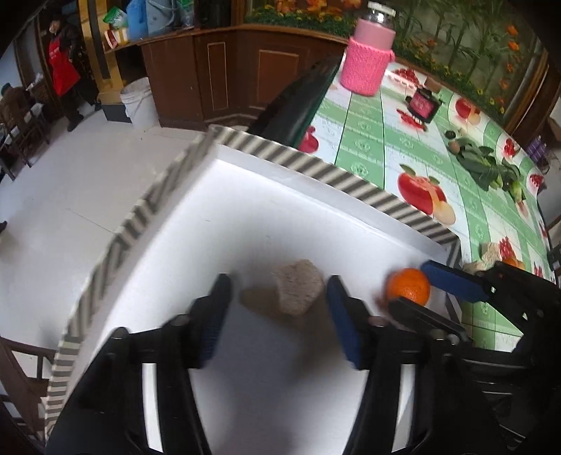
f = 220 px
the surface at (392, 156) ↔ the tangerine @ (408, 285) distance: 18.2 centimeters
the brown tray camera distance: can't see any brown tray
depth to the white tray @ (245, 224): 15.2 centimeters
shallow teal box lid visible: NO
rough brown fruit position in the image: (298, 292)
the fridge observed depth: not in this picture
